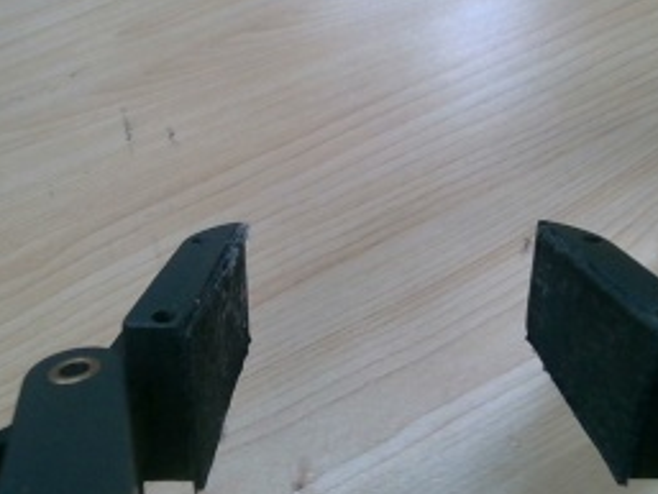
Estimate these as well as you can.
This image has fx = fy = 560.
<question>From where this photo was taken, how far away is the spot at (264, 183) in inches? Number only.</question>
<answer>9.7</answer>
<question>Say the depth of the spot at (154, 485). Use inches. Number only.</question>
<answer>6.9</answer>
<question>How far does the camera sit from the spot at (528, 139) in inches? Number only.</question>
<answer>9.2</answer>
